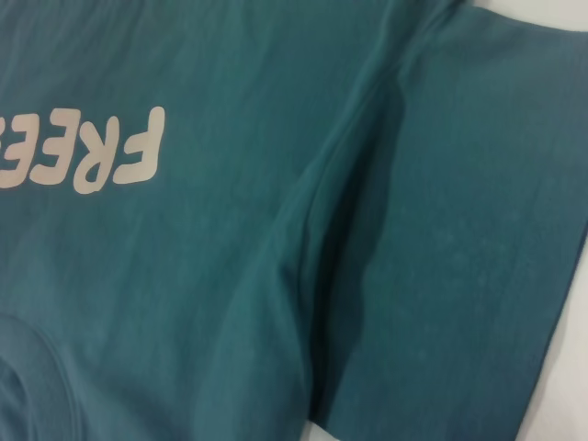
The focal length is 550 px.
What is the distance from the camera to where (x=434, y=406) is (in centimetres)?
21.1

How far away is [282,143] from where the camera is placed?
283mm

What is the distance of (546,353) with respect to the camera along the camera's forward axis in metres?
0.200

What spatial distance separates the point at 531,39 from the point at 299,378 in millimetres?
172

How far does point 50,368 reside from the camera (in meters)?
0.311

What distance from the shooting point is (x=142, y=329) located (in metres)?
0.289

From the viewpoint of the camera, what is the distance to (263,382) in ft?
0.741

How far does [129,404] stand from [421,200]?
173 mm

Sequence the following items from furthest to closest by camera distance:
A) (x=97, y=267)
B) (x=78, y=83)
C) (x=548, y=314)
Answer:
(x=78, y=83), (x=97, y=267), (x=548, y=314)

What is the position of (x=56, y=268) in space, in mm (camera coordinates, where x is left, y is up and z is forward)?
(146, -27, 336)

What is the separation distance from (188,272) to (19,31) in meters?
0.291

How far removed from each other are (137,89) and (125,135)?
0.103 feet

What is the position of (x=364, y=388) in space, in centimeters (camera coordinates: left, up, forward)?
(-2.6, -6.7, 22.6)

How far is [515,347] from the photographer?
0.672ft

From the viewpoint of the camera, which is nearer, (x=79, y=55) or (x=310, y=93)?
(x=310, y=93)

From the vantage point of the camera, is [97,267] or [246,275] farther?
[97,267]

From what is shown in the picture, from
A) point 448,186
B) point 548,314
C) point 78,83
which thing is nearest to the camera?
point 548,314

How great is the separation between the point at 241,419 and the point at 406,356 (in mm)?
72

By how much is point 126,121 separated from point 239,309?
164mm

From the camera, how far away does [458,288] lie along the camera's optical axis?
0.220 meters

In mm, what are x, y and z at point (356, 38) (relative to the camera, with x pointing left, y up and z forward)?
(-29, 93, 282)

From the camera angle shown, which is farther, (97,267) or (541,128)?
(97,267)

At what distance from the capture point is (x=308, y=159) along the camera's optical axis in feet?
0.894
